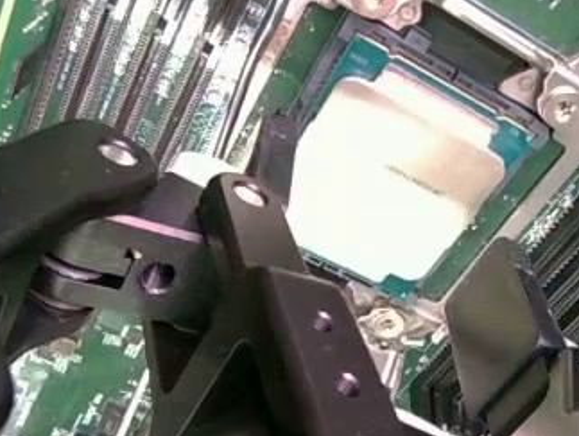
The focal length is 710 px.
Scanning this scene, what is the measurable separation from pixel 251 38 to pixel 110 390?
0.388ft

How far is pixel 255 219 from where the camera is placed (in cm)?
10.6

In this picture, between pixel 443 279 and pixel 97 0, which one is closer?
pixel 97 0

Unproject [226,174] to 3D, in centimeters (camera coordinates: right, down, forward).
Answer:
(-1.0, -0.7, 11.4)

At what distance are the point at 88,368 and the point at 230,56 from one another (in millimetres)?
107

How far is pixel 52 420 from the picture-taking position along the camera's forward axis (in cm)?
22.3

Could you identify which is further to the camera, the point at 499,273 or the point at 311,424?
the point at 499,273

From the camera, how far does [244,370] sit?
3.45 inches

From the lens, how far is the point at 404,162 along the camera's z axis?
0.509ft

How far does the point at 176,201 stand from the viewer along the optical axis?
0.115 m

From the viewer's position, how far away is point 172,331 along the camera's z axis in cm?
11.4

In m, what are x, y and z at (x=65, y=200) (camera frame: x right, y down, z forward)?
(-0.029, -0.002, 0.093)

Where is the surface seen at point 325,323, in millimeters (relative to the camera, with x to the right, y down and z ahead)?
(4, 13, 86)

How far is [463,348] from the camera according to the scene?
0.139 metres

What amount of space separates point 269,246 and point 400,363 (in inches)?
4.18

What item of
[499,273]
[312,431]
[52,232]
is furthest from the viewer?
[499,273]

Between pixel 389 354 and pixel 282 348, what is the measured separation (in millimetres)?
118

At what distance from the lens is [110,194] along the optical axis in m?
0.100

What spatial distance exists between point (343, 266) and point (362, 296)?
0.013 metres

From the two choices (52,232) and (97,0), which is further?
(97,0)

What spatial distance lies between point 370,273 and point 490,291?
0.132 feet

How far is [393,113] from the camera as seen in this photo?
150 mm

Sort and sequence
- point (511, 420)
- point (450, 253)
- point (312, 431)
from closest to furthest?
1. point (312, 431)
2. point (511, 420)
3. point (450, 253)
